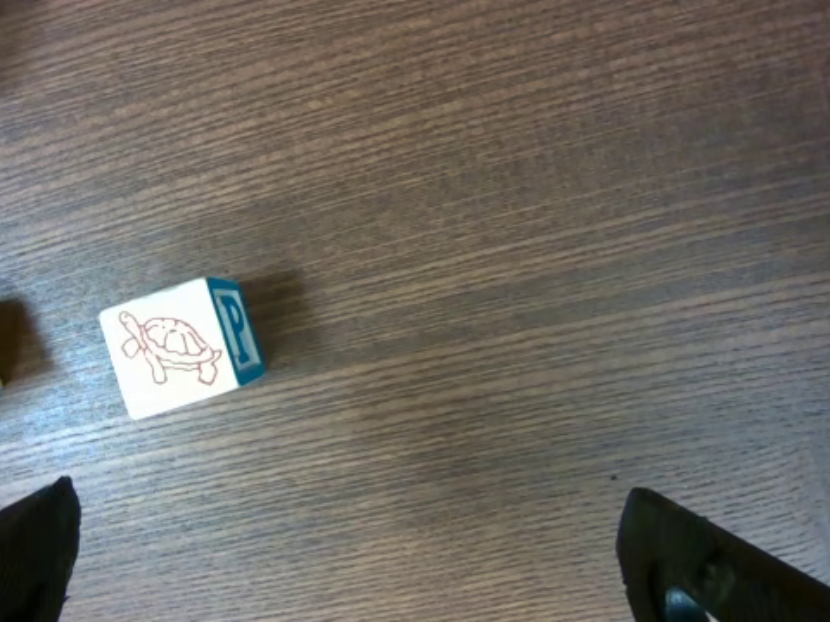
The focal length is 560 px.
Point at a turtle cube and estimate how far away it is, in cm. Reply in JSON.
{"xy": [178, 334], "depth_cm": 14.2}
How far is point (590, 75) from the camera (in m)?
0.162
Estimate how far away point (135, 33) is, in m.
0.174
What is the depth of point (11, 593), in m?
0.077
